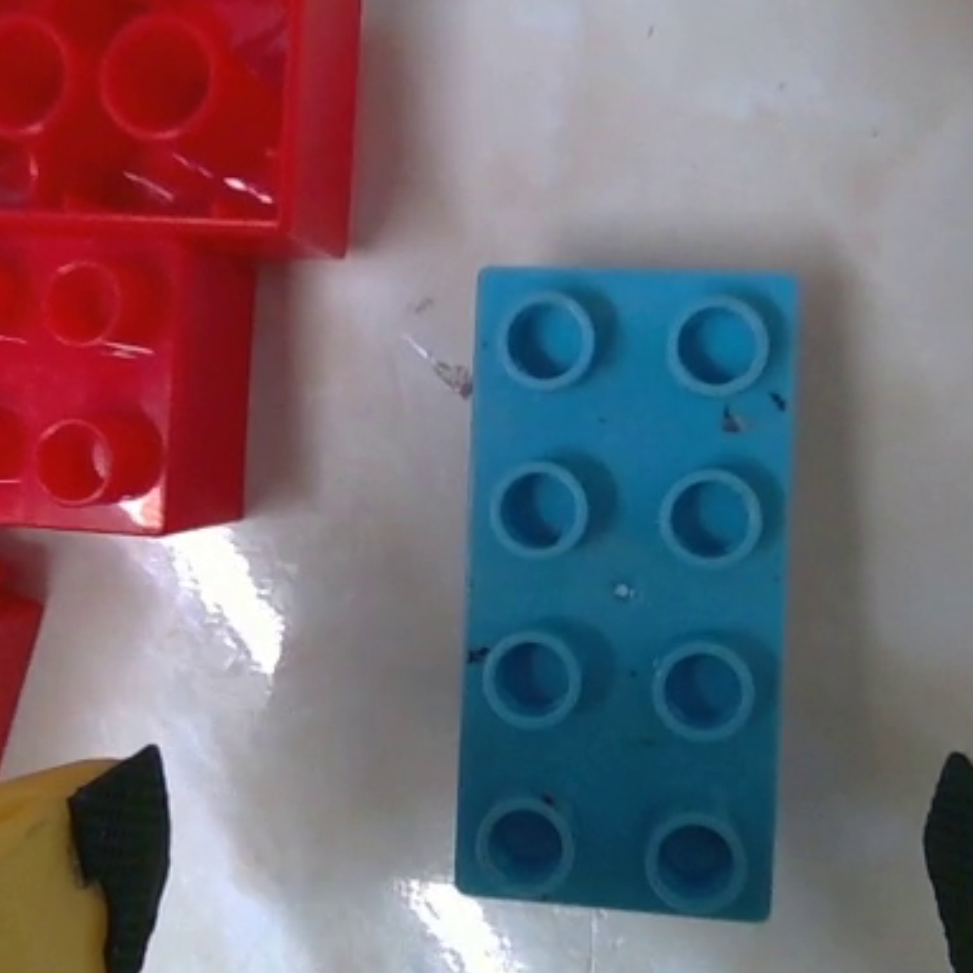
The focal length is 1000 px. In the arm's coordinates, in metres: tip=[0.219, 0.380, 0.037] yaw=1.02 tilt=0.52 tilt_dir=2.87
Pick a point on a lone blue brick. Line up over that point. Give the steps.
Lone blue brick: at (628, 588)
Spot straight below the gripper: (554, 790)
Offset right in the image ≈ 0.008 m
Offset up in the image ≈ 0.020 m
Image right, in the arm's axes = (cos(yaw), sin(yaw)) = (cos(1.02), sin(1.02)) = (0.523, 0.852)
Image up, in the arm's axes = (-sin(yaw), cos(yaw)) = (-0.852, 0.523)
Move = offset right × image right + offset up × image up = 0.008 × (0.523, 0.852) + 0.020 × (-0.852, 0.523) = (-0.013, 0.017) m
Goal = tip + move = (0.219, 0.380) + (-0.013, 0.017) = (0.206, 0.397) m
Distance to move = √((-0.013)² + 0.017²) = 0.021 m
Lined up before the move (within 0.02 m)? 0.021 ≥ 0.02, so no
